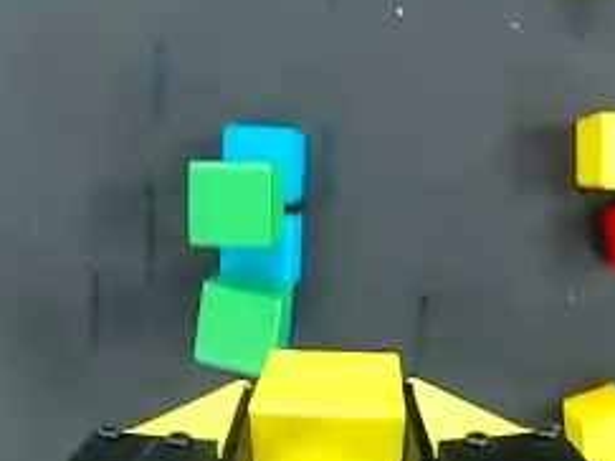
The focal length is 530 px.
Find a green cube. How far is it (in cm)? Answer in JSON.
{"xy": [236, 211], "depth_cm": 18.6}
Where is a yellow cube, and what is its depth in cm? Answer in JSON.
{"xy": [327, 409], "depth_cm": 9.7}
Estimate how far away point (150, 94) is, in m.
0.250
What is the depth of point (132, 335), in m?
0.253
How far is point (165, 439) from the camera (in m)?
0.081
